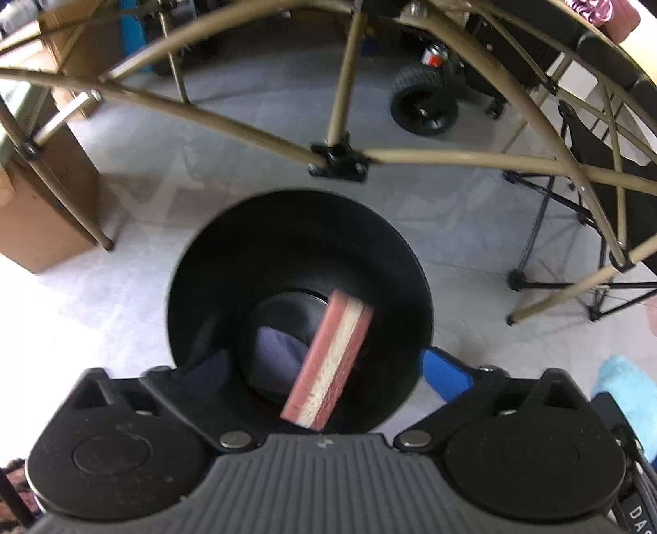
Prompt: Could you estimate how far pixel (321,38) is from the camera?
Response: 82.4 centimeters

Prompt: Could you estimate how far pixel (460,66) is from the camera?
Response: 50.6 centimeters

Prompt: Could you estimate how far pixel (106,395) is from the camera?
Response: 6.8 centimeters

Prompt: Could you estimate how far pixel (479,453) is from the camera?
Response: 5.0 centimeters

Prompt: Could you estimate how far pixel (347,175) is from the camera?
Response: 24.1 centimeters

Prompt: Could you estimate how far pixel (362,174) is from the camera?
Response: 24.4 centimeters

